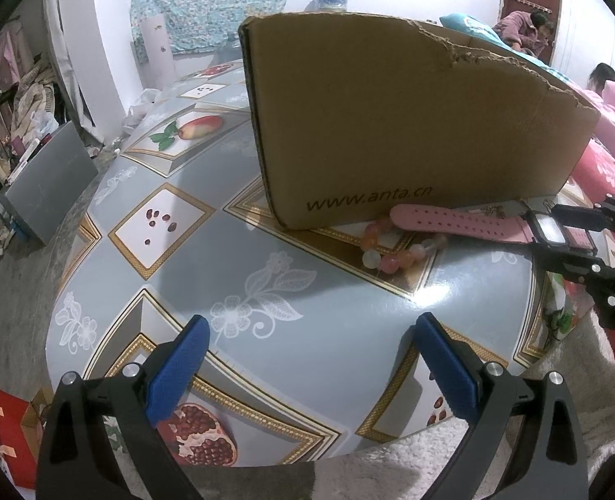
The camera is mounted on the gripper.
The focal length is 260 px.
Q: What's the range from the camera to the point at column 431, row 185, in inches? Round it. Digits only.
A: 5
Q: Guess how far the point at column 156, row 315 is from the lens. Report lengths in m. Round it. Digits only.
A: 0.12
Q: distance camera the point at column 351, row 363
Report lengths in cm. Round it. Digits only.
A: 11
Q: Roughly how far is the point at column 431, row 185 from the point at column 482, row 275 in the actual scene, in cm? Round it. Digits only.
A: 6
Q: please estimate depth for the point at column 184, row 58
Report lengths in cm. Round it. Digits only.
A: 142
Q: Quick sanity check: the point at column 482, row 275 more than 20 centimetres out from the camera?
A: no
